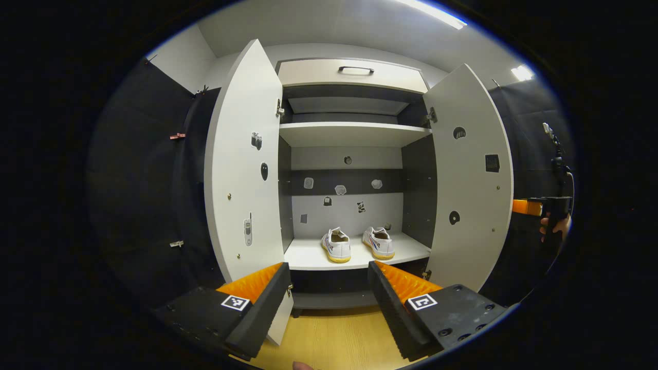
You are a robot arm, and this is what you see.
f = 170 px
What is the direct line distance between the dark handle located at x=354, y=69 and the open shoe cabinet located at x=354, y=134?
Answer:
About 0.263 meters.
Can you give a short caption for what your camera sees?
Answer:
White shoes in an open cabinet
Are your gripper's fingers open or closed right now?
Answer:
Open
How far into the scene is the open shoe cabinet located at x=354, y=134, counting from the camera?
Answer:
Roughly 0.518 meters.
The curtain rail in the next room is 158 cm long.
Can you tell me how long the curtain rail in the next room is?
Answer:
158 cm
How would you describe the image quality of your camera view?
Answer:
The view is fairly clear and well lit in the middle, with strong fisheye distortion and black edges.
The dark handle located at x=354, y=69 is how far from the camera?
Answer:
The dark handle located at x=354, y=69 sits about 0.395 meters away.
